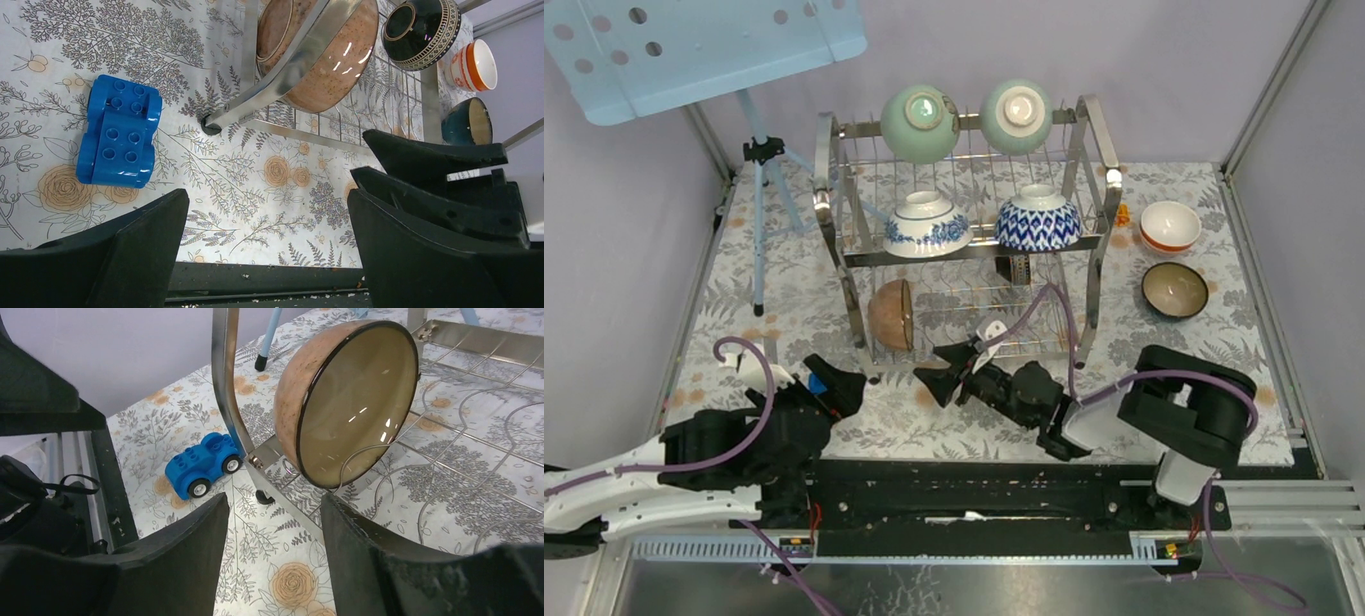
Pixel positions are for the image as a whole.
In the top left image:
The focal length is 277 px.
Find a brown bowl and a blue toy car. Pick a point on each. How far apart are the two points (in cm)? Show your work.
Brown bowl: pixel (327, 70), depth ~ 22.4 cm
Blue toy car: pixel (119, 131), depth ~ 22.1 cm
Offset in the image plane ~ 17.6 cm
Depth offset = 22.4 - 22.1 = 0.3 cm
Straight-line distance = sqrt(offset in the image plane**2 + depth offset**2) = sqrt(17.6**2 + 0.3**2) = 17.6 cm
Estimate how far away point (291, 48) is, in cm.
17.2
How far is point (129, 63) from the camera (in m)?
0.27
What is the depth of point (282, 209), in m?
0.35
